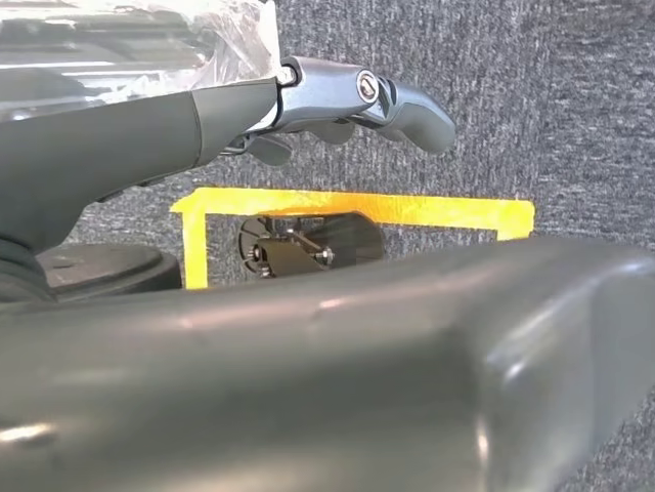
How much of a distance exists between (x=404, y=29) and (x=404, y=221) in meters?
0.230

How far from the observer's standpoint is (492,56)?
1.653 feet

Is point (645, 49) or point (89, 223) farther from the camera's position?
point (89, 223)

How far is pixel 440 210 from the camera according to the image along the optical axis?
553 mm

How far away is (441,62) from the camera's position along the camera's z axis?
0.517 m

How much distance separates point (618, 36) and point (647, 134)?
11.2 cm

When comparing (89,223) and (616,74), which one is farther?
(89,223)

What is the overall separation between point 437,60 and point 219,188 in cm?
32.9

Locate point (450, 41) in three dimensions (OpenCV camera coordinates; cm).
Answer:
(14.3, -23.7, 51.0)

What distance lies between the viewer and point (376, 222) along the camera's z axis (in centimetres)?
57.6

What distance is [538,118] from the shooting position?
0.506m

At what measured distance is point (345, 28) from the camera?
53.2 cm

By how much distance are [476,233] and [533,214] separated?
7.0 centimetres

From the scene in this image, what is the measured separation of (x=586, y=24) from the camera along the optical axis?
47.7cm

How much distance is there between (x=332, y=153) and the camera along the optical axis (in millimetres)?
569

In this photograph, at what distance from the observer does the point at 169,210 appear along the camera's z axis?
644 millimetres

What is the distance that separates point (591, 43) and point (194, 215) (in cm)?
53.8

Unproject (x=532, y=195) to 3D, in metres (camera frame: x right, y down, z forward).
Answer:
(0.246, -0.061, 0.524)

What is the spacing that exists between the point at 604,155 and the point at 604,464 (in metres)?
0.402

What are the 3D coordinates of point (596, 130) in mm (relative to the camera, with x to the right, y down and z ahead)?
(306, -131, 495)
